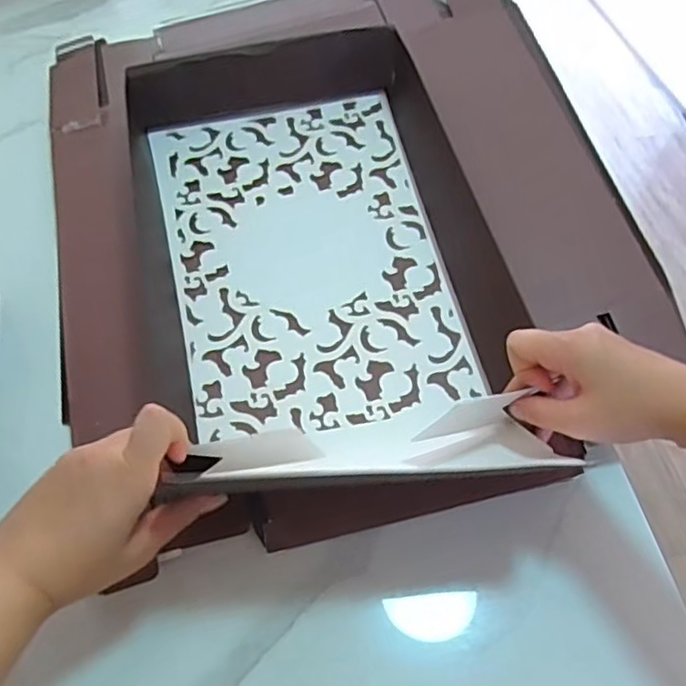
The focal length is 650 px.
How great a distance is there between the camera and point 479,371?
0.516 meters

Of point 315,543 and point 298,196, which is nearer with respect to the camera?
point 315,543

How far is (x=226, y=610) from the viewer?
1.391ft

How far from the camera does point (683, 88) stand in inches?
82.26

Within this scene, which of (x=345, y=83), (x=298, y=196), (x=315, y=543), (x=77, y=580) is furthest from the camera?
(x=345, y=83)

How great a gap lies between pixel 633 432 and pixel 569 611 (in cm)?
14.6

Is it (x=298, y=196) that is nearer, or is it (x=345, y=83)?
(x=298, y=196)

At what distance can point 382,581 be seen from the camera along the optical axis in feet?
1.481

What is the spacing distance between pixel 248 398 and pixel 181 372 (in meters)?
0.059

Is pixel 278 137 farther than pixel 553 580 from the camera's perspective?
Yes

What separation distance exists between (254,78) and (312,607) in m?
0.558

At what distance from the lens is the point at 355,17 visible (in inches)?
29.96

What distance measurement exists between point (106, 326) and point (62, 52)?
420 mm

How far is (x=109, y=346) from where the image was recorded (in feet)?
1.765

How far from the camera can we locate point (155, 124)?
2.197ft

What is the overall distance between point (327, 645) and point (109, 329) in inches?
12.23

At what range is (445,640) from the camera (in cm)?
43.2

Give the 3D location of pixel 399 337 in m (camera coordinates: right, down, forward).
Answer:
(0.046, -0.002, 0.536)

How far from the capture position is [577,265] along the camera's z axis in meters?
0.553

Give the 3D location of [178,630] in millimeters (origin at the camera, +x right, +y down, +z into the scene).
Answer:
(-109, 191, 410)

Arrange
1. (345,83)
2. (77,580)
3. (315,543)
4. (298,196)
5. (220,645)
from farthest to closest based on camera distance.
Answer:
(345,83) > (298,196) > (315,543) > (220,645) > (77,580)

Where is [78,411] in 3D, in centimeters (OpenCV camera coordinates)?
(-21.0, 5.6, 50.8)

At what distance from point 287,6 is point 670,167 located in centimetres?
144.1
